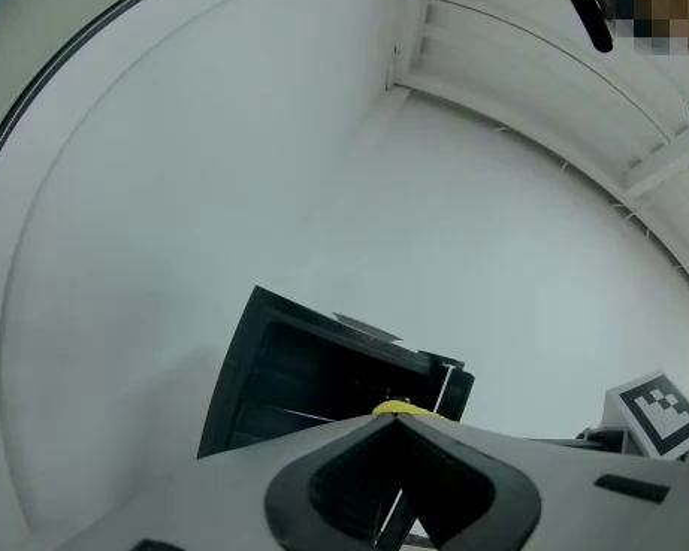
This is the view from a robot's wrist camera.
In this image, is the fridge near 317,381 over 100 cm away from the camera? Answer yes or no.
no
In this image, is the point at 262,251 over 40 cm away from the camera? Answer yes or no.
yes
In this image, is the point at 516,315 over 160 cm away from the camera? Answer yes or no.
no
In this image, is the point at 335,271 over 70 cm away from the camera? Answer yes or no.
yes
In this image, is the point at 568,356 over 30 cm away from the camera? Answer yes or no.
yes
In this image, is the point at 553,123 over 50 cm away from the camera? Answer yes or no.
yes
